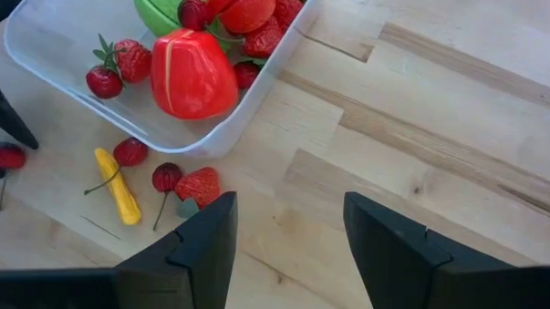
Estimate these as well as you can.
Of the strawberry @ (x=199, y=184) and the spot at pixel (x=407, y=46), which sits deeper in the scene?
My answer is the spot at pixel (x=407, y=46).
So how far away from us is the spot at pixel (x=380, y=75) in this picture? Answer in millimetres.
Approximately 242 mm.
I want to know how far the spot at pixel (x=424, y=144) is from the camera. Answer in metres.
0.230 m.
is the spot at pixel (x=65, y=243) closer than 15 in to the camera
yes
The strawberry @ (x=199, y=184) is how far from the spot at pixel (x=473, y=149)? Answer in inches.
8.1 in or so.
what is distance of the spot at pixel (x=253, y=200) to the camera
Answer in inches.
I'd estimate 8.9 in.
